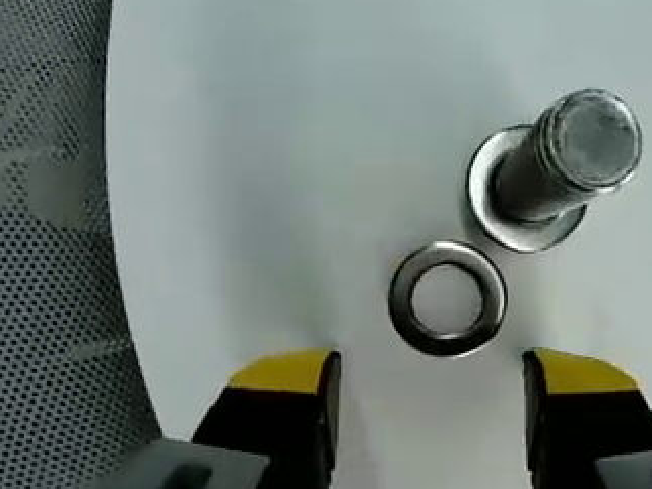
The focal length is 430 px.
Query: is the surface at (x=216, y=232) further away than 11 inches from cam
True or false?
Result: False.
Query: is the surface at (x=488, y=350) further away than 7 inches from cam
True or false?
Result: False.
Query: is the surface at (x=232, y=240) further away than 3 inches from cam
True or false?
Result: True.
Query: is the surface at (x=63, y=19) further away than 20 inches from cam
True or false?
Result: False.
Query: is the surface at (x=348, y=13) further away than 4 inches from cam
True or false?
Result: True.
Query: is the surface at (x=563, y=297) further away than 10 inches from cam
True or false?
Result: False.
